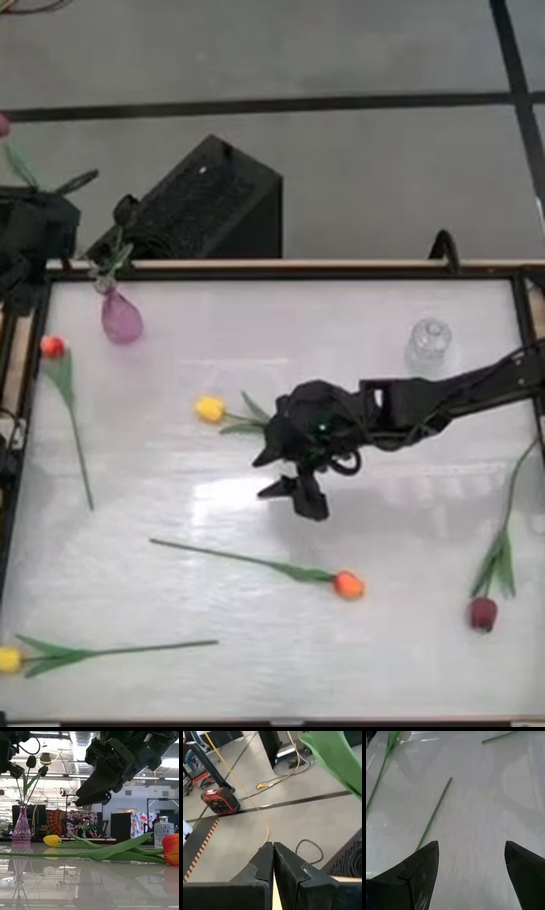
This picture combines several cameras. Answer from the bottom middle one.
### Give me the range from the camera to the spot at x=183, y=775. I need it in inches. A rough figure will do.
Close to 155 inches.

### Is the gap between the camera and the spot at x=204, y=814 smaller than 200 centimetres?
nope

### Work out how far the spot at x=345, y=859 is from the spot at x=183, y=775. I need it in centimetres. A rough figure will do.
roughly 439 centimetres

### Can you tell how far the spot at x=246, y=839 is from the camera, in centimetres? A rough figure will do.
Somewhere near 184 centimetres.

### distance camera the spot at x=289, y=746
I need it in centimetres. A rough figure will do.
It's about 275 centimetres away.

